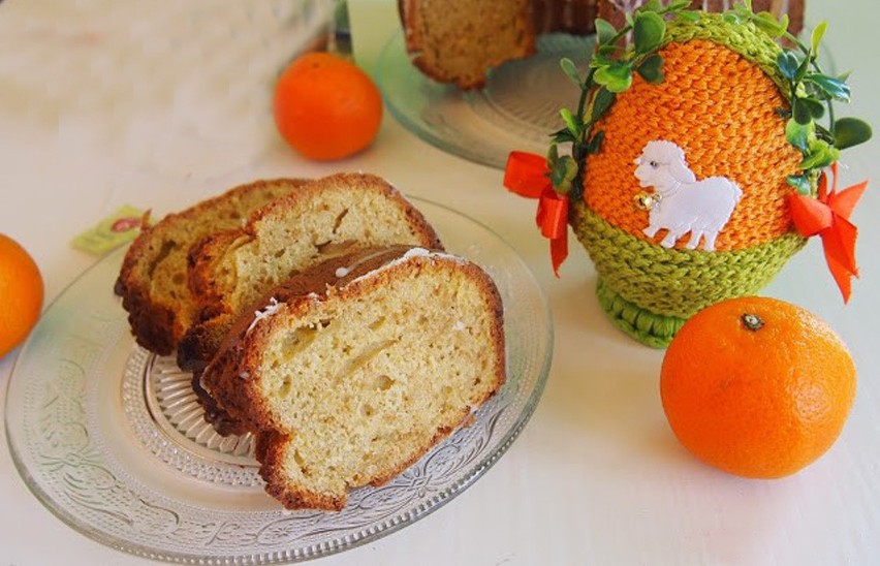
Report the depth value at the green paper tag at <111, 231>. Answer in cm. Approximately 63.4 cm.
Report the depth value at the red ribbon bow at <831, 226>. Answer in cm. Approximately 48.4 cm.
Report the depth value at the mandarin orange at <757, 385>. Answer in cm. Approximately 44.8 cm.
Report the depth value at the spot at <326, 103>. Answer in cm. Approximately 63.8 cm.
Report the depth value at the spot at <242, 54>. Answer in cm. Approximately 70.6 cm.
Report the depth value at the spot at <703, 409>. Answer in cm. Approximately 45.9 cm.
